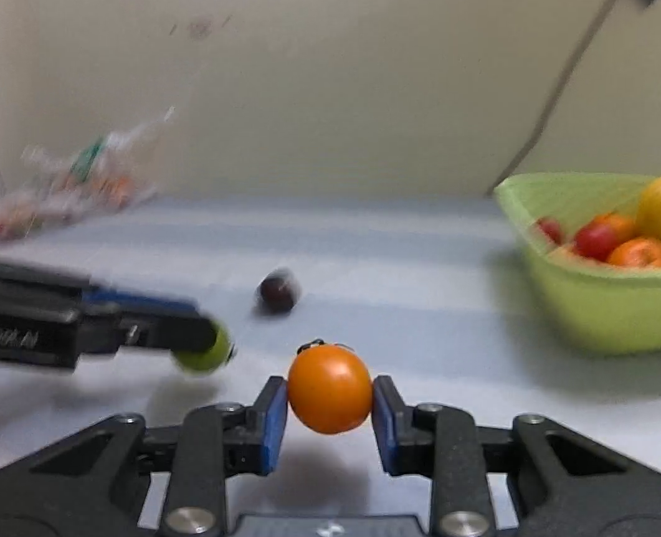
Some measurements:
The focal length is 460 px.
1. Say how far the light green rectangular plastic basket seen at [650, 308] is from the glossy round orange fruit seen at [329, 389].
15 cm
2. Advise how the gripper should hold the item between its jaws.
Gently, without squeezing hard.
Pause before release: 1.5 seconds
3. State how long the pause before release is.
The pause before release is 1.5 seconds.
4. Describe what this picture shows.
Black gripper jaws hold a round orange fruit in front of a striped surface, with another gripper holding a green fruit, a small dark round object, a clear plastic bag and a green container of fruit nearby.
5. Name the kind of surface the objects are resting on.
A pale striped surface, probably a tablecloth.
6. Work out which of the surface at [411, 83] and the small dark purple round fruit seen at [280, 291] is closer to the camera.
the small dark purple round fruit seen at [280, 291]
